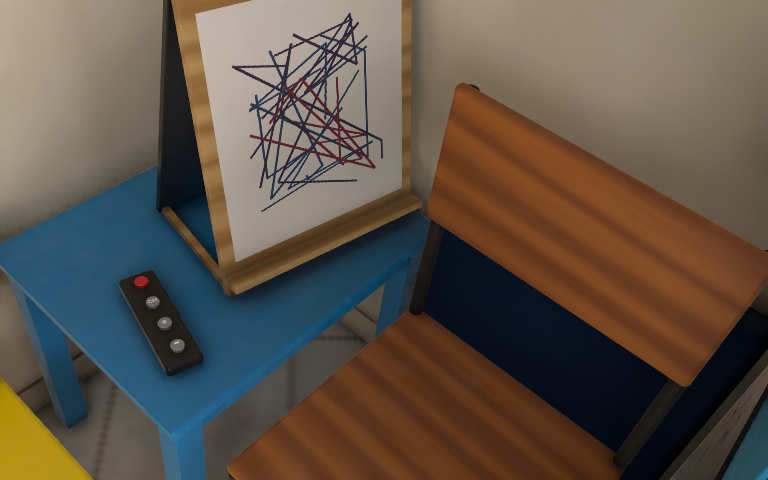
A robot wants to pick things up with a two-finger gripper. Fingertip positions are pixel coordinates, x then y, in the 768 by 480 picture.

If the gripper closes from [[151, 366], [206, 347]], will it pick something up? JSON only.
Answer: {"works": false, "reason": "off_balance"}

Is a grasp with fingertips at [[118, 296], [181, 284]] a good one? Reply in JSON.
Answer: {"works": false, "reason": "off_balance"}

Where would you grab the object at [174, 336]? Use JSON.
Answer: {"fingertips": [[133, 333], [185, 313]]}

